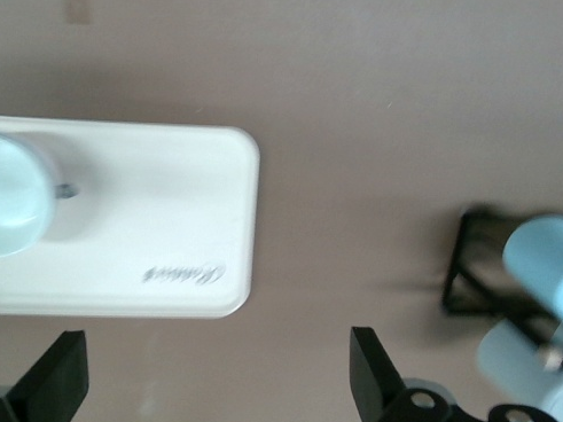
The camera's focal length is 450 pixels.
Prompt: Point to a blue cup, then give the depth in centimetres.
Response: [557, 271], 39.0 centimetres

